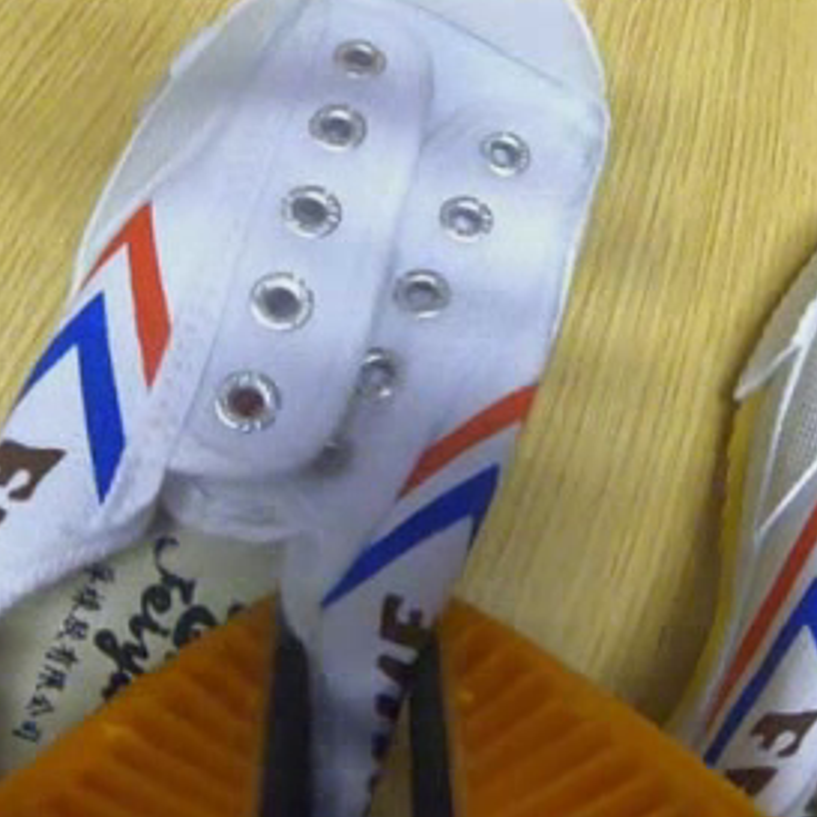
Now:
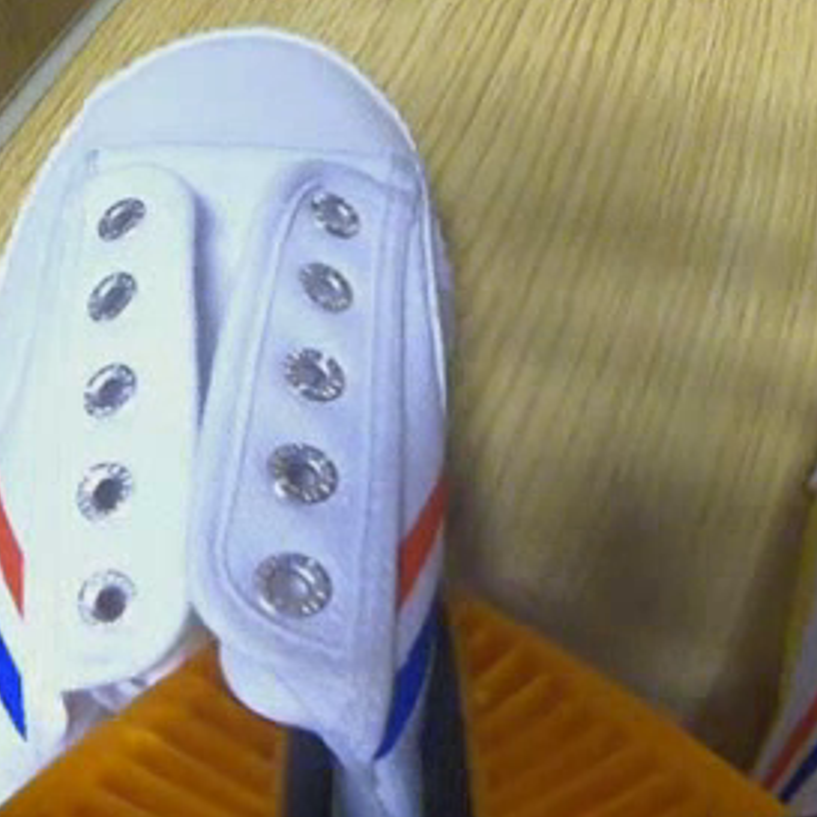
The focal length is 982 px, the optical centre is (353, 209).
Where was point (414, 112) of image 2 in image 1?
hidden
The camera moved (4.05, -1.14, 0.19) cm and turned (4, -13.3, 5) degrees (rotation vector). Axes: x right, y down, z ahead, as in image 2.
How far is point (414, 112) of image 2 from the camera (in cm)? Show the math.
Same point in image 1: hidden, so can't triangulate
Depth by eye ≈ 23.2 cm
